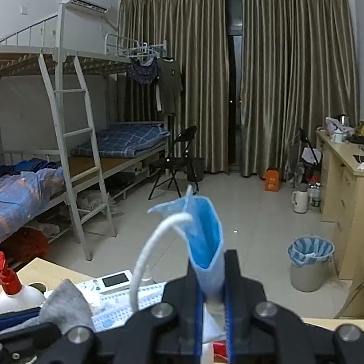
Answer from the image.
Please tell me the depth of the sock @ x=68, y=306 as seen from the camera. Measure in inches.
6.4 inches.
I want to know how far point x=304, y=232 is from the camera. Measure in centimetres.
208.0 centimetres.
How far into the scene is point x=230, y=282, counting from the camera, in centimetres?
9.2 centimetres.
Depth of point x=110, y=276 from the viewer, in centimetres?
51.2 centimetres.
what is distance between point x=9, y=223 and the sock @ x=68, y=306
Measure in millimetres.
1380 millimetres.
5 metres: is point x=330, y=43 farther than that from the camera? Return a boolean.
False
